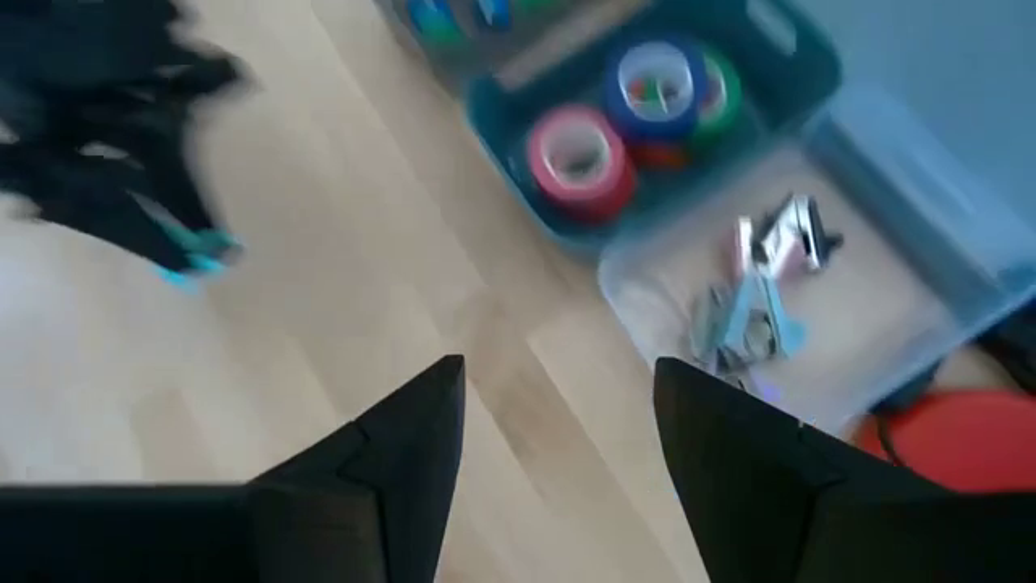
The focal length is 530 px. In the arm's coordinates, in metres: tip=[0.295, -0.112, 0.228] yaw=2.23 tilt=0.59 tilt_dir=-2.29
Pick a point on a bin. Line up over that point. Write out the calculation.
Bin: at (810, 65)
Spot straight below the gripper: (579, 398)
Offset right in the picture: about 0.146 m
Offset up in the picture: about 0.198 m
Picture right, in the arm's axes = (cos(yaw), sin(yaw)) = (cos(2.23), sin(2.23)) = (-0.612, 0.790)
Picture up, in the arm's axes = (-sin(yaw), cos(yaw)) = (-0.790, -0.612)
Move = offset right * picture right + offset up * picture up = 0.146 * (-0.612, 0.790) + 0.198 * (-0.790, -0.612) = (-0.246, -0.006) m
Goal = tip + move = (0.295, -0.112) + (-0.246, -0.006) = (0.049, -0.118) m
Length of the move = sqrt((-0.246)^2 + (-0.006)^2) = 0.246 m
Lined up before the move (within 0.02 m)? 0.246 >= 0.02, so no
